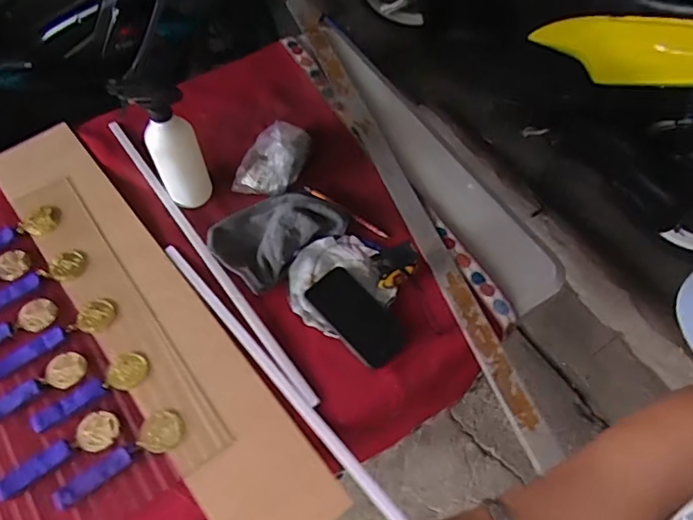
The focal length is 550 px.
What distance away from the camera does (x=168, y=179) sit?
0.824 m

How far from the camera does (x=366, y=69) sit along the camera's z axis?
1.032 m

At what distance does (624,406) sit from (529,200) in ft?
2.211

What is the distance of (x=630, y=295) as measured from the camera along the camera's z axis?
1.613 meters

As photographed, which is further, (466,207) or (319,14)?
(319,14)

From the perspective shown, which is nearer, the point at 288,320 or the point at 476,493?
the point at 288,320

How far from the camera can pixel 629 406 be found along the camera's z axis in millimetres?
1467

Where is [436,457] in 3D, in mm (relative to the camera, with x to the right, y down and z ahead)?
(227, 496, 1375)

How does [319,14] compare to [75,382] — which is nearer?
[75,382]

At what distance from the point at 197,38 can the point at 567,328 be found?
4.553 feet

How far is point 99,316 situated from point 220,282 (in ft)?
0.562

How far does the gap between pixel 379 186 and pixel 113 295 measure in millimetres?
440

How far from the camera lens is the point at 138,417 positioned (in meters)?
0.699

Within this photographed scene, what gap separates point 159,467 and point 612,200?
1.238 meters

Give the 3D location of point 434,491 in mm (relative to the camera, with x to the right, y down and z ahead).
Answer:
(212, 559, 1326)

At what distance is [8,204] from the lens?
2.875 feet

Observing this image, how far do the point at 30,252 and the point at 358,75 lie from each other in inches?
24.83

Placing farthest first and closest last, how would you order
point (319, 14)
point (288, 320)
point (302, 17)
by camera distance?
point (319, 14)
point (302, 17)
point (288, 320)

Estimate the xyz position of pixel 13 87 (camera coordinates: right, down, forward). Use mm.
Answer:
(-840, -435, 1385)

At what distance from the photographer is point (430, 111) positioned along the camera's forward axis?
2020mm

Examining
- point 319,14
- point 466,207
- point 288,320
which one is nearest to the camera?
point 288,320

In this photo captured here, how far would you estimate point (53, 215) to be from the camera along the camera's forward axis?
0.860 meters

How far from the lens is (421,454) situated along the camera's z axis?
137.5 cm
